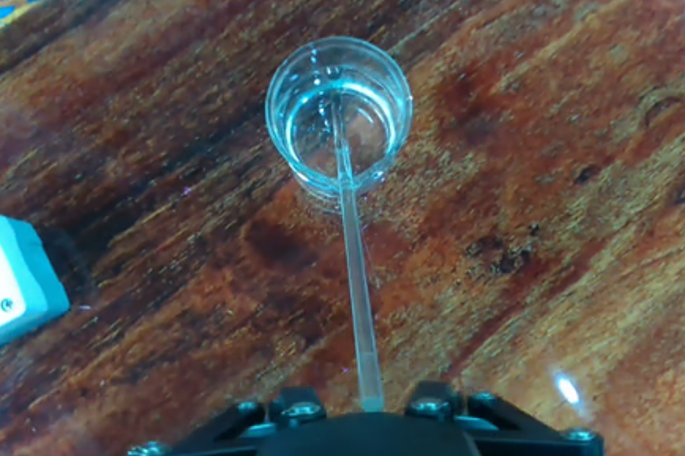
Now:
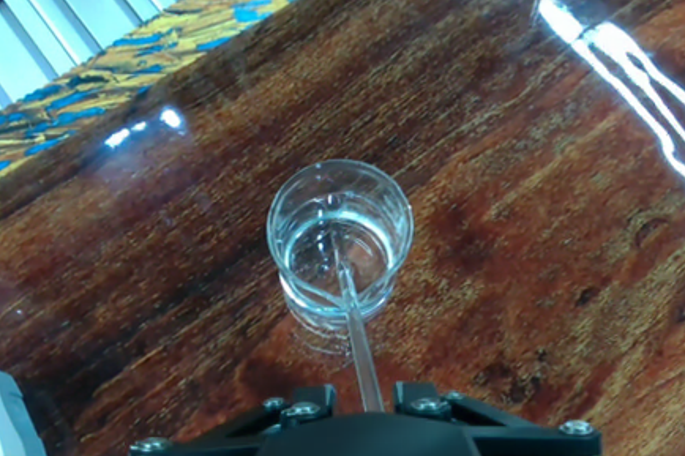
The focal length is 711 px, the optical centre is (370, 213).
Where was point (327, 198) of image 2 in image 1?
[327, 69]
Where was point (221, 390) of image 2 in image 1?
[228, 247]
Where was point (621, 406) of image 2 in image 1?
[604, 281]
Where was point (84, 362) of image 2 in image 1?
[97, 214]
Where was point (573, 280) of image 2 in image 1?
[575, 157]
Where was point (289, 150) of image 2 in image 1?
[296, 7]
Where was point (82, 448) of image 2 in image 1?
[100, 293]
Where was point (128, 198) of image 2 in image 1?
[133, 52]
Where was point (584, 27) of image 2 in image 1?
out of view
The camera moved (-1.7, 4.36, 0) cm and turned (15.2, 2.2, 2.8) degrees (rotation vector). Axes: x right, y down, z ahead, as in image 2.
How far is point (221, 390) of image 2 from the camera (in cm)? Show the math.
In image 1: (228, 247)
Lens distortion: small
Without the rotation = (228, 247) rotated by (-15.2, -2.2, -2.8) degrees = (198, 453)
Shift in y = 453 - 390 = 63 px
Pixels from centre = 453 - 213 = 240 px
Depth = (focal length * move down - pixels from centre * move ahead) / shift = (711 * 4.36 - 240 * 0) / 63 = (3099.96 - 0) / 63 = 3099.96 / 63 = 49.2 cm
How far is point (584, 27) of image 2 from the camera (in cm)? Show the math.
In image 1: out of view, so can't triangulate
Depth by eye: about 61.0 cm
